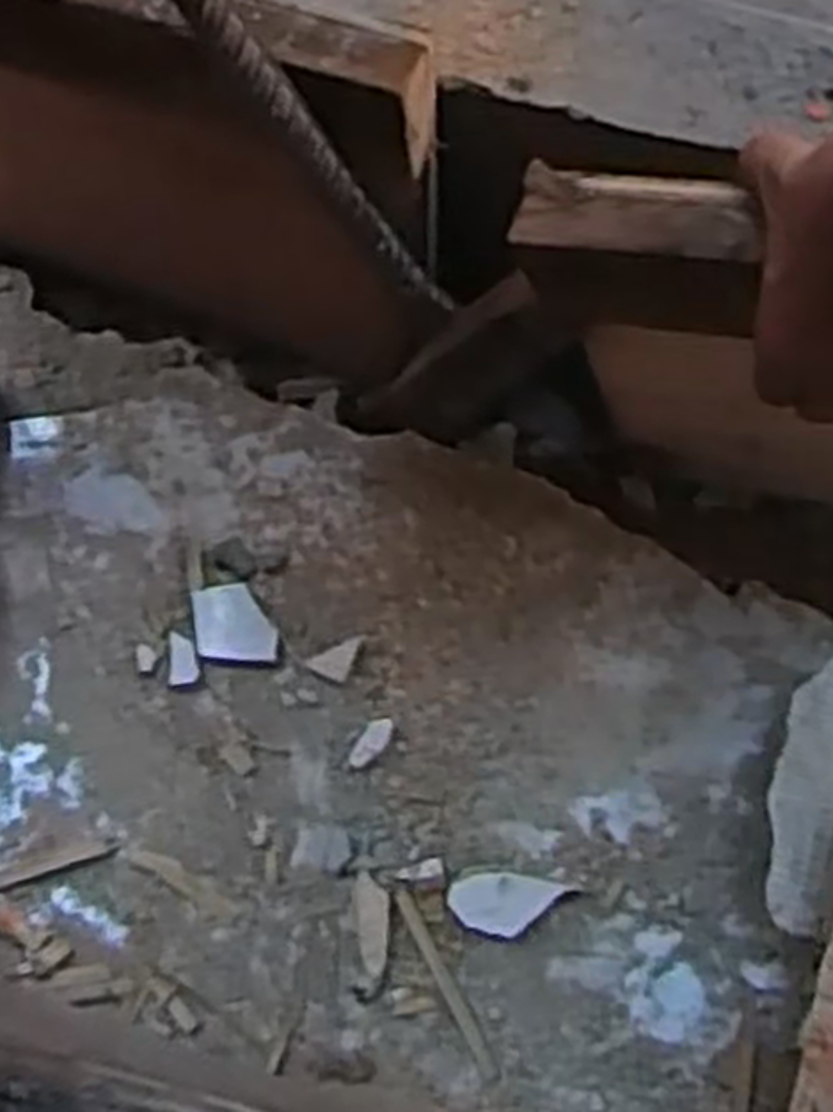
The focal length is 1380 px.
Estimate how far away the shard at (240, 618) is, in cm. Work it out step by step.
Edge pixels: (193, 631), (278, 631)
Physical size ≈ 4.2 cm
Size in pixels = 278 − 193 = 85 px
Depth = focal length × physical size ÷ size in pixels = 1380 × 4.2 ÷ 85 = 68.2 cm
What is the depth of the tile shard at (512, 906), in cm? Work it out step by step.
Edge pixels: (447, 903), (577, 888)
Physical size ≈ 5.9 cm
Size in pixels = √((577 − 447)² + (903 − 888)²) = 131 px
Depth = focal length × physical size ÷ size in pixels = 1380 × 5.9 ÷ 131 = 62.2 cm
